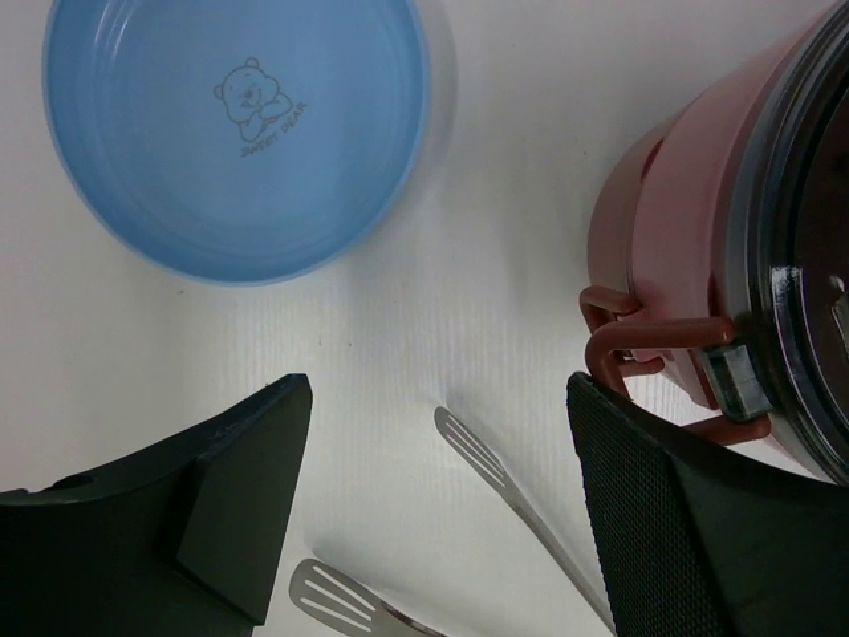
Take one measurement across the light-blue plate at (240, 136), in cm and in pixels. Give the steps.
True span ≈ 19.2 cm
Edges: (55, 141), (421, 141)
Apparent span = 421 - 55 = 366 px
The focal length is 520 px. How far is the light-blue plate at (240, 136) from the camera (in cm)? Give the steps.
Depth = focal length · true span / apparent span = 520 · 19.2 / 366 = 27.3 cm
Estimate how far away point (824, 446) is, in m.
0.108
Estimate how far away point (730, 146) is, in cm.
12.3
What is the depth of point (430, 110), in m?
0.279
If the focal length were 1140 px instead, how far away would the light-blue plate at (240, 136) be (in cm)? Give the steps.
Depth = focal length · true span / apparent span = 1140 · 19.2 / 366 = 59.8 cm
